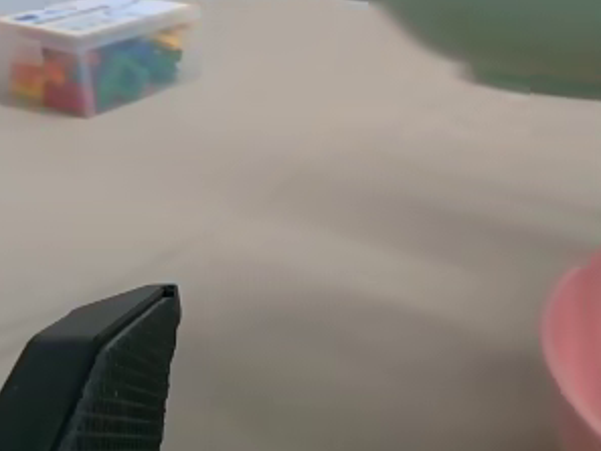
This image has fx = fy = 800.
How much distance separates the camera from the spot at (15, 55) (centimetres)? 58.3 cm
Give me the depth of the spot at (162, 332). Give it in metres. 0.097 m
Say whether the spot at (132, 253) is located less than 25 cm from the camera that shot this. no
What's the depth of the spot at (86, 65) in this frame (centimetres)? 54.7 cm
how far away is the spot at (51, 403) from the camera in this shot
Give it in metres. 0.069 m
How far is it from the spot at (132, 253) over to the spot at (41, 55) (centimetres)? 24.5 cm
